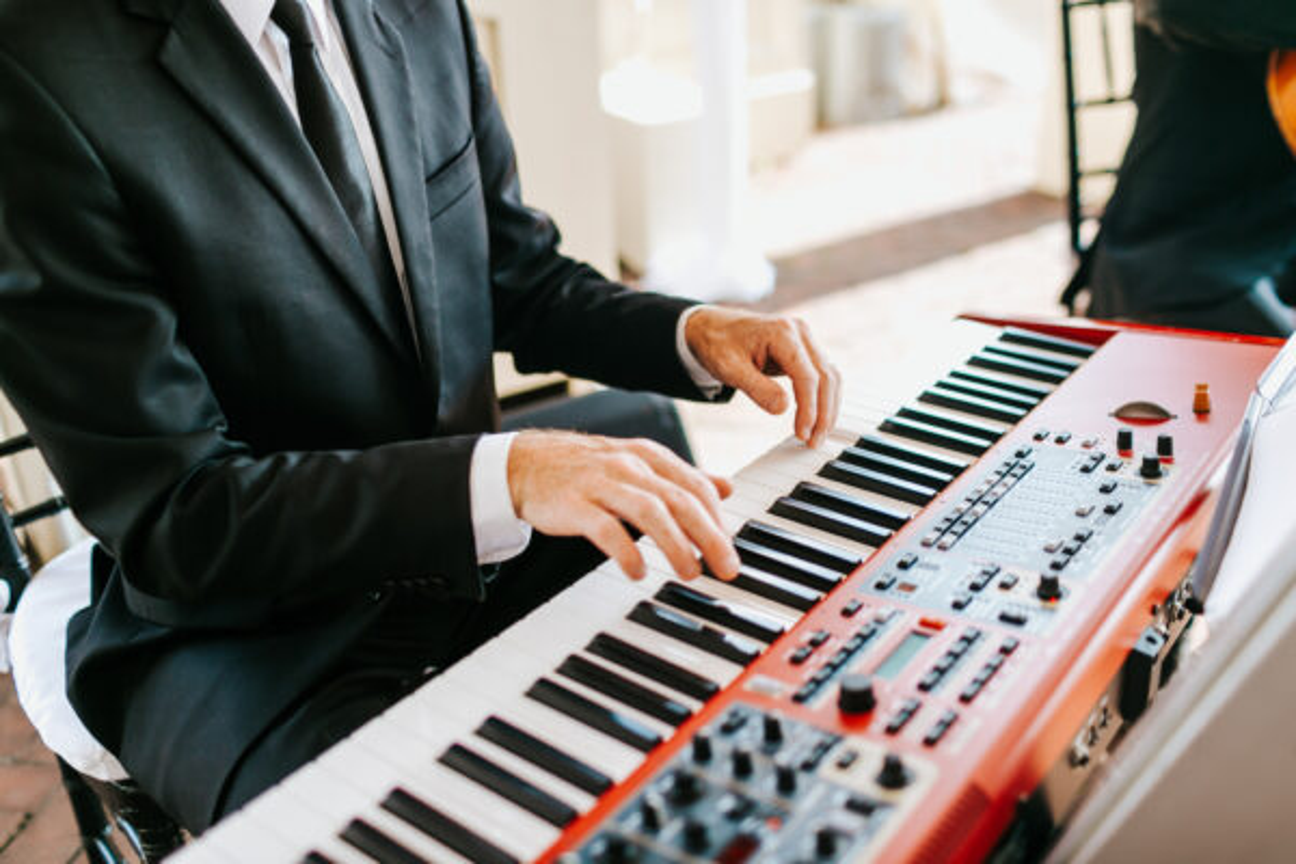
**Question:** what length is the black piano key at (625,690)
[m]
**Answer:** 0.085 m.

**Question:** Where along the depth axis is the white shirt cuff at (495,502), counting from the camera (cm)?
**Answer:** 122.4 cm.

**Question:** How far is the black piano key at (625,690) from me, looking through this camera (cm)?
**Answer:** 112.2 cm.

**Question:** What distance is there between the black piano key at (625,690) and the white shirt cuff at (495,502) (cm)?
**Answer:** 17.6 cm.

